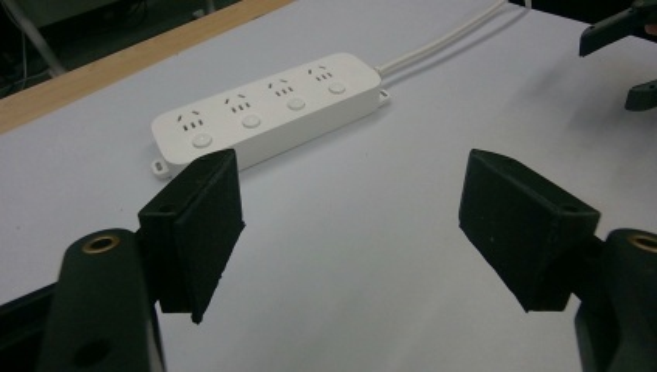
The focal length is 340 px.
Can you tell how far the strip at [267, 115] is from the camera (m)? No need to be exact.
0.28 m

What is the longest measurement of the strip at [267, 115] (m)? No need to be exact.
0.20 m

